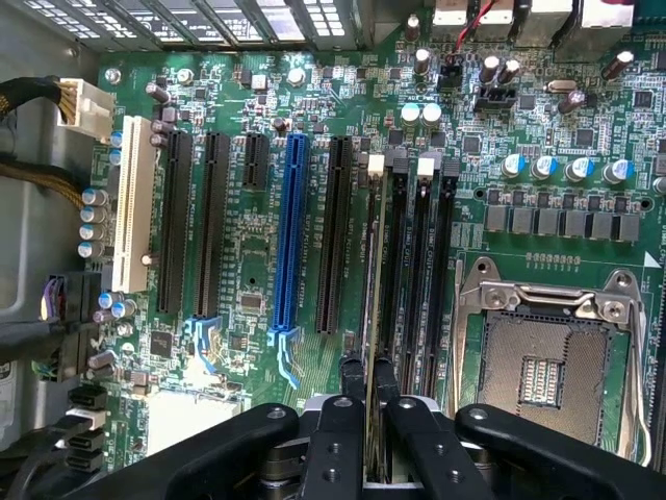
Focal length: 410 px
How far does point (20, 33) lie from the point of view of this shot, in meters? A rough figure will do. 0.18 m.
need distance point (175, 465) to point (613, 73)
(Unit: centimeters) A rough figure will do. 20 cm.
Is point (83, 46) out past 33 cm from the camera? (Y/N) N.
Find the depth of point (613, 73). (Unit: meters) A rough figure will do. 0.17 m.
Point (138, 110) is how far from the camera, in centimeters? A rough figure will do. 21 cm.
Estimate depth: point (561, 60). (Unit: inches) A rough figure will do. 7 in.
